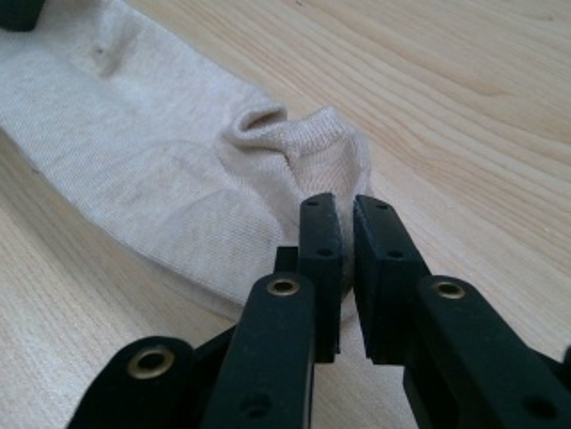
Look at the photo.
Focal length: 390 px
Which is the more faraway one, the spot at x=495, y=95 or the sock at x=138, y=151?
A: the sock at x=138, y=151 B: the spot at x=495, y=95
B: the spot at x=495, y=95
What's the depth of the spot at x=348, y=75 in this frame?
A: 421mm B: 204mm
B: 204mm
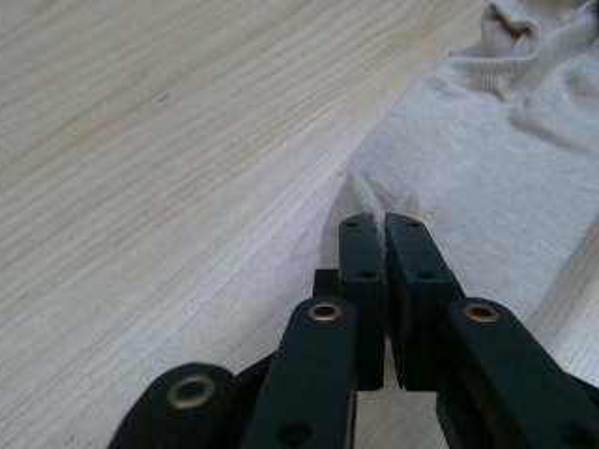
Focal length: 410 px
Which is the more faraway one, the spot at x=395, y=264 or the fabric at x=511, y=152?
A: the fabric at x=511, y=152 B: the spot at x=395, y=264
A: the fabric at x=511, y=152
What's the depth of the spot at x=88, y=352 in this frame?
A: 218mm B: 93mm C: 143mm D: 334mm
C: 143mm
